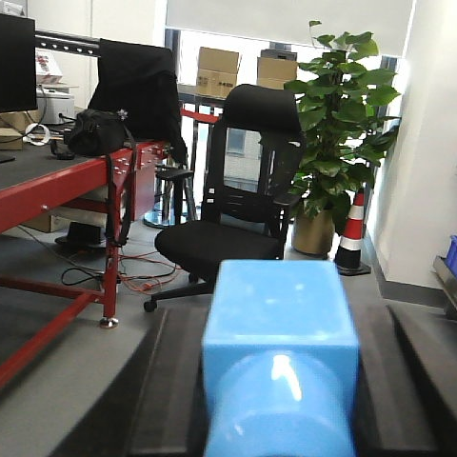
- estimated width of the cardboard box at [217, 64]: 0.8 feet
